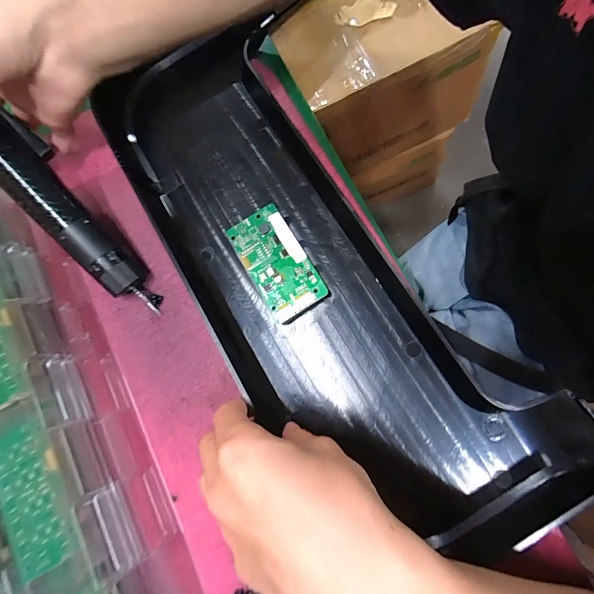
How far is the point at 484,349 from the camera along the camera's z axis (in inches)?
15.48

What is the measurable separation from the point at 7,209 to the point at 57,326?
11.2 cm

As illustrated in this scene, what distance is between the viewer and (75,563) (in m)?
0.242

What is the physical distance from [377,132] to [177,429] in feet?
2.219

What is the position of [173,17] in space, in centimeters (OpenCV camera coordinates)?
(-7.9, -18.5, 23.4)

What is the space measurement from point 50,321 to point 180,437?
0.140 metres

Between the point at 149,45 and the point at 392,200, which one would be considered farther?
the point at 392,200

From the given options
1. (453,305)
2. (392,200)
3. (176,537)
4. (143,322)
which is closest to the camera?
(176,537)

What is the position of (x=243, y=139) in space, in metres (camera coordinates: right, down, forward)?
(-0.046, -0.144, 0.318)

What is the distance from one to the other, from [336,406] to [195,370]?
120mm

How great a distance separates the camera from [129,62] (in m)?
0.241

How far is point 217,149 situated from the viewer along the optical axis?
1.062ft

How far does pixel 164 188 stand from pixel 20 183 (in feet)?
0.326

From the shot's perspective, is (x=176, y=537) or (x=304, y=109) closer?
(x=176, y=537)

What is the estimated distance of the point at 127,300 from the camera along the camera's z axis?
32.2 centimetres

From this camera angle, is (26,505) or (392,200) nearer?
(26,505)

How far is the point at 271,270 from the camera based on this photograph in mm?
284

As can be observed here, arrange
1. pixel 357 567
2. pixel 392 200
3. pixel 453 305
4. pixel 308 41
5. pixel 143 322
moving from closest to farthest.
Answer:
pixel 357 567 → pixel 143 322 → pixel 453 305 → pixel 308 41 → pixel 392 200

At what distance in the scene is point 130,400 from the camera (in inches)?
11.84

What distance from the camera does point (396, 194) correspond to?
1029 millimetres

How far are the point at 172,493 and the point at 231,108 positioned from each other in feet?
1.097

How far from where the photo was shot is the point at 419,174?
97.1 cm

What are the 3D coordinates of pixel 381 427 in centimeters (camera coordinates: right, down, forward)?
(6.5, 9.7, 25.5)
